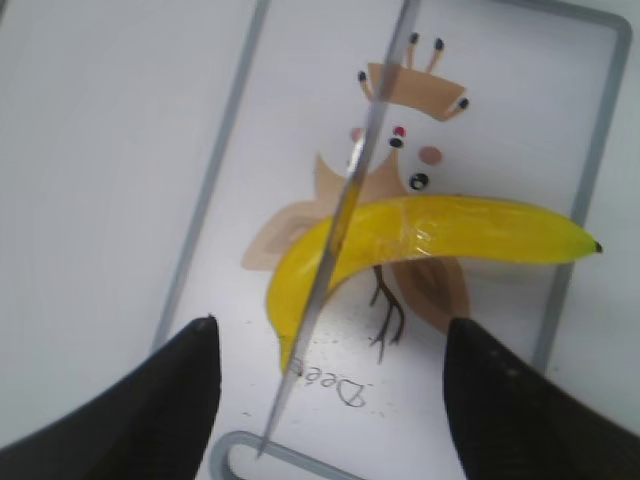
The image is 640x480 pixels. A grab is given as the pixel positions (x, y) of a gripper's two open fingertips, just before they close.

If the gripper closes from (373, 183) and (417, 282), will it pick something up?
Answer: Yes

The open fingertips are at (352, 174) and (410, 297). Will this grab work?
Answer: Yes

